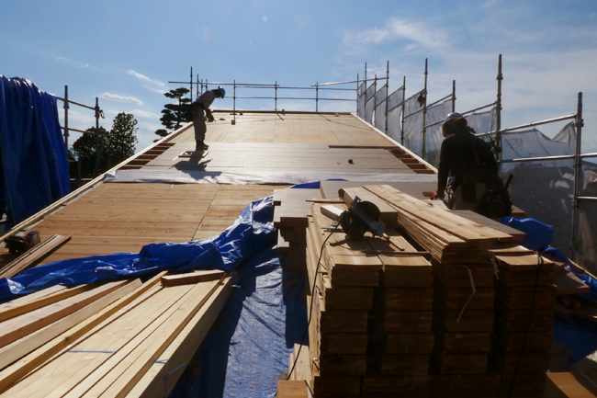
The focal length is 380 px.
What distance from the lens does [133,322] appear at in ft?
9.05

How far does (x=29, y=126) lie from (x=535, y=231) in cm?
869

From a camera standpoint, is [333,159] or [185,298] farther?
[333,159]

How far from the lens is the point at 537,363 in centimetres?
203

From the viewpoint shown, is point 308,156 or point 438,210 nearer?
point 438,210

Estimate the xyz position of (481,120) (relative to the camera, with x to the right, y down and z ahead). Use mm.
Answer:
(4141, -1764, 8648)

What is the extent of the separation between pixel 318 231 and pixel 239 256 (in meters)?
1.76

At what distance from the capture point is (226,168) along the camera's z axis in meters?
8.57

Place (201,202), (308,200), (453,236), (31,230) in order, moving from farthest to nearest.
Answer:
1. (201,202)
2. (31,230)
3. (308,200)
4. (453,236)

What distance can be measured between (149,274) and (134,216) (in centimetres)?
222

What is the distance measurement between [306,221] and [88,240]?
311cm

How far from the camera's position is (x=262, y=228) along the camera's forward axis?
198 inches

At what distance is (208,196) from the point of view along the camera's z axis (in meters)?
6.81

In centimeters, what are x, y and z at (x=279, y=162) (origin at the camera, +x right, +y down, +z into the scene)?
(-46, -90, 935)

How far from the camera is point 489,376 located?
6.66 feet

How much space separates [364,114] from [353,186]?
64.5ft

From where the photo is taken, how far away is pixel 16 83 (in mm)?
7320

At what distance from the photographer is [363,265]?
6.20 ft

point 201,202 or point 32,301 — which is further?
point 201,202

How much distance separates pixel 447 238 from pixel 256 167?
7.11 m

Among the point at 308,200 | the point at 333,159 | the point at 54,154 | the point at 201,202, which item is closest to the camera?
the point at 308,200

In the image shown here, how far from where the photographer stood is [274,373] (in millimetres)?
2871

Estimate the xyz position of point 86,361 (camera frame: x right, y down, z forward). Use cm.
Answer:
(-121, 93, 219)
